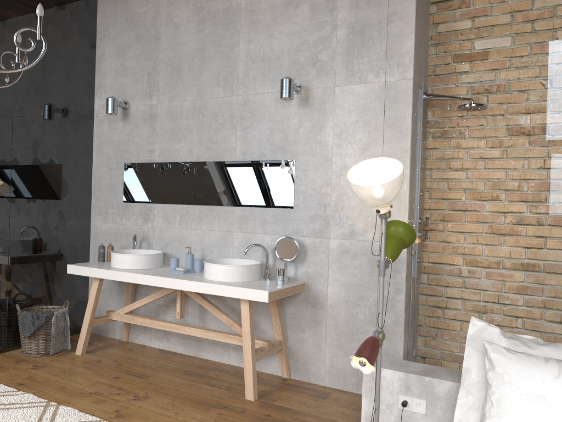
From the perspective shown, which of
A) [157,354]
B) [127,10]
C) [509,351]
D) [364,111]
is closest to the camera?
[509,351]

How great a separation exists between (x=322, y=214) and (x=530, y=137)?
1594 mm

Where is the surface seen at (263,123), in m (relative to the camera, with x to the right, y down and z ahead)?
(-0.14, -0.70, 3.91)

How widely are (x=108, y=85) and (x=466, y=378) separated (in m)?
4.12

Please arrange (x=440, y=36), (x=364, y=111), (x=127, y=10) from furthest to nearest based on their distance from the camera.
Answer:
(x=127, y=10)
(x=364, y=111)
(x=440, y=36)

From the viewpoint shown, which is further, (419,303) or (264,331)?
(264,331)

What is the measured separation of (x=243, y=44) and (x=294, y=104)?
2.40 ft

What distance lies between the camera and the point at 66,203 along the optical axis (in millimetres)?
4630

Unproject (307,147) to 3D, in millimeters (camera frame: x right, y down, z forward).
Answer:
(199, -485, 3723)

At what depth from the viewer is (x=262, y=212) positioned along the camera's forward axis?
3.91 m

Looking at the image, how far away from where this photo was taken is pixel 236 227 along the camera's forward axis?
159 inches

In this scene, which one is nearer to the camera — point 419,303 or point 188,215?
point 419,303

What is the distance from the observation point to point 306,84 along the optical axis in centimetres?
373

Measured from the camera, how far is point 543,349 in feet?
6.94

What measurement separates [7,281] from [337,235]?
284cm

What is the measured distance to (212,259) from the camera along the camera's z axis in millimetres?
3864

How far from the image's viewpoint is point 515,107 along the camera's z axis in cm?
246

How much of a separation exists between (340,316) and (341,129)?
137 centimetres

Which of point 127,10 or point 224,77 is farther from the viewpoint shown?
point 127,10

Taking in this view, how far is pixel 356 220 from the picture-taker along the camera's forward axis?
3.53 m

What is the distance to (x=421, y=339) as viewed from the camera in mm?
2674

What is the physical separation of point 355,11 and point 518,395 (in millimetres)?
2750

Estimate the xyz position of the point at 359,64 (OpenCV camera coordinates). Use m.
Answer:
(0.57, -1.06, 3.52)
